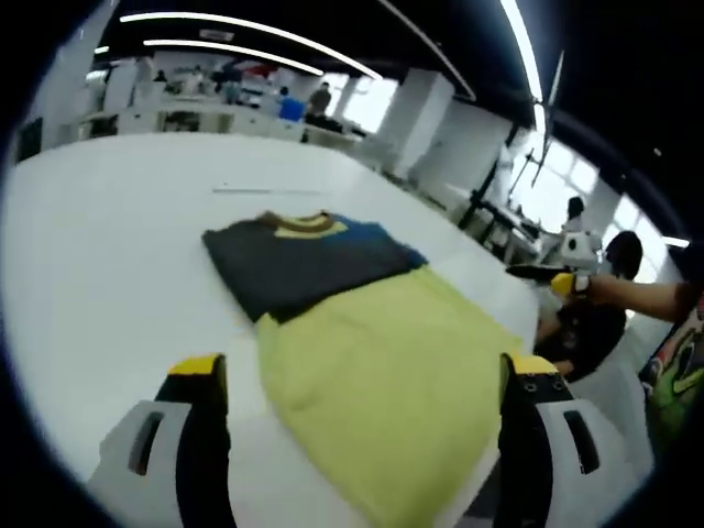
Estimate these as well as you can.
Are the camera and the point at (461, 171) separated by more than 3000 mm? yes
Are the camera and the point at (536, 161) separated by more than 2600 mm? no
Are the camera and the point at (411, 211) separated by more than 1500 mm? no
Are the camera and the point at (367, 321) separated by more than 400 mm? no
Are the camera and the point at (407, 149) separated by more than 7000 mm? no
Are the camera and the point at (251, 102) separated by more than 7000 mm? no
